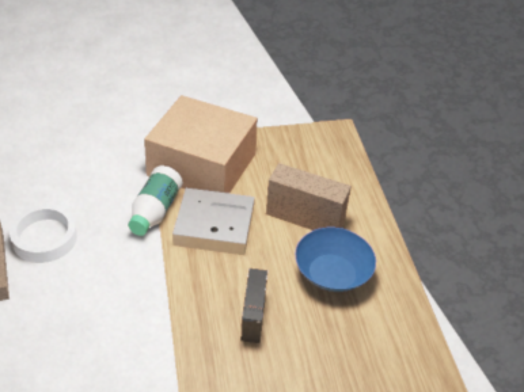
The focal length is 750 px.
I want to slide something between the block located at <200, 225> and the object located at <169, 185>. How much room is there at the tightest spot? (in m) 0.009
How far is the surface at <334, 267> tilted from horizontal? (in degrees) 0
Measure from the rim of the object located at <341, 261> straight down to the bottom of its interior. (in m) 0.032
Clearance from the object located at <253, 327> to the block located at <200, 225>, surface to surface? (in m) 0.064
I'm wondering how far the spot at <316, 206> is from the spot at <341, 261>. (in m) 0.085
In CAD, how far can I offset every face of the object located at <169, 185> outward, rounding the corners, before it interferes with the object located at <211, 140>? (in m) 0.012
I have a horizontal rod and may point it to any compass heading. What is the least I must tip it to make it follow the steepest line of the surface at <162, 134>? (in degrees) 0
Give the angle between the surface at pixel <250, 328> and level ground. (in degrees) 90
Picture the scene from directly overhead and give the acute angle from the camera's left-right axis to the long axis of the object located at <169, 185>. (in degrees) 72
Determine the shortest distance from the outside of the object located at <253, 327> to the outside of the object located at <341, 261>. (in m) 0.045
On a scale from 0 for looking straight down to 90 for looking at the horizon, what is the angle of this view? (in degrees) 45
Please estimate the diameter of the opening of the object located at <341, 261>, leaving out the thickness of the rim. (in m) 0.109
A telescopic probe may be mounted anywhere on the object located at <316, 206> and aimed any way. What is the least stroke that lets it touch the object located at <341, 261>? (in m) 0.013
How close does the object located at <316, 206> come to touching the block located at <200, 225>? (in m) 0.019
